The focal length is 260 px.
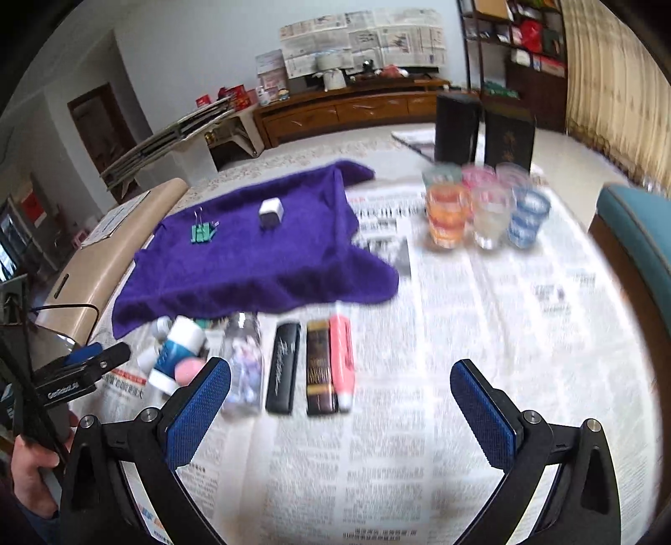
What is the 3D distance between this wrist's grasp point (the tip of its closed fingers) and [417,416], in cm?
8.1

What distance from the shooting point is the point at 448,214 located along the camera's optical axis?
0.721 ft

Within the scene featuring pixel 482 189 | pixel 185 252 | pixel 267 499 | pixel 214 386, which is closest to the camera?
pixel 214 386

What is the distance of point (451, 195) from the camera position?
233mm

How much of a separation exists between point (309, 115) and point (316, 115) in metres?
0.057

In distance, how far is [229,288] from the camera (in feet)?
0.759

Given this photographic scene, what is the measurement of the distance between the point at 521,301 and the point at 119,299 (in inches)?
18.98

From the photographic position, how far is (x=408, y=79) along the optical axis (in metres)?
1.428

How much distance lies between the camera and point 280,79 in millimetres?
1712

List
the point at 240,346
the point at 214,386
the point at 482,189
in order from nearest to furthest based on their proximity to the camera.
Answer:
the point at 214,386
the point at 240,346
the point at 482,189

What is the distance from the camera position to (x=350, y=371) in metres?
0.182

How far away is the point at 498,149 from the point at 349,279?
30.9cm

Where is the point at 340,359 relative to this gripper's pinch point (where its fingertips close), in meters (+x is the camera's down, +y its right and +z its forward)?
(0.016, -0.001, 0.055)

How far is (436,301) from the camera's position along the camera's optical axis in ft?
0.706

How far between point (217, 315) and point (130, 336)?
16.6 centimetres

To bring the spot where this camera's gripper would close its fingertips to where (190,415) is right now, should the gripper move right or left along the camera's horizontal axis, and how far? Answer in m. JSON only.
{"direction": "left", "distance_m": 0.051}

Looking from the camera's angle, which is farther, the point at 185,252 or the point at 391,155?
the point at 391,155

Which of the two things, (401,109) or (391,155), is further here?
(401,109)

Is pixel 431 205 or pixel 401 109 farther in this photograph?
pixel 401 109

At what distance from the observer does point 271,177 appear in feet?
1.512

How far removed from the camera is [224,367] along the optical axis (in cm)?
10.0

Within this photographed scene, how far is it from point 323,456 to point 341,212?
22.7 cm

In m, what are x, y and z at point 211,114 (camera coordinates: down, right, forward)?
(-1.096, -0.815, 1.221)

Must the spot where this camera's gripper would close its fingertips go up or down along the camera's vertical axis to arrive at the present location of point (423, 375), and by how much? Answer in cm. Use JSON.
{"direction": "down", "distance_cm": 2.9}

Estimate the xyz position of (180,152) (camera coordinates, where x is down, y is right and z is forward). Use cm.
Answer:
(-77.8, -92.7, 114.0)

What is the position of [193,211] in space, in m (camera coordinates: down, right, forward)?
(-0.131, -0.255, 0.385)

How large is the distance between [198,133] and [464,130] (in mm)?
1567
